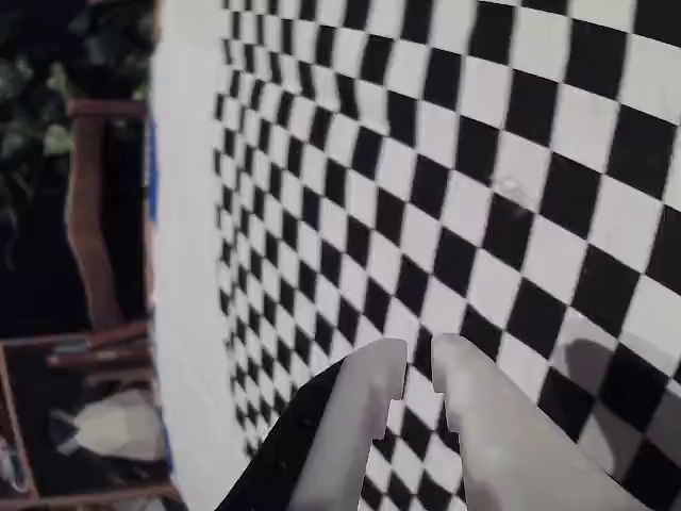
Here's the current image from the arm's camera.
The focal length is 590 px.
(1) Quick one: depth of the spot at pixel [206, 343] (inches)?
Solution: 19.2 in
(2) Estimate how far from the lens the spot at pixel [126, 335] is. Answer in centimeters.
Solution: 80.7 cm
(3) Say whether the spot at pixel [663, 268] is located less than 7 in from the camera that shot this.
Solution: yes
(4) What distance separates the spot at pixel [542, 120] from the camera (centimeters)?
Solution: 16.4 cm
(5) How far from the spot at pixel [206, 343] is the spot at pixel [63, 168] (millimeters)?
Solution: 696 mm
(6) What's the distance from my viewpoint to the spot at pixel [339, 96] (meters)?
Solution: 0.256 m
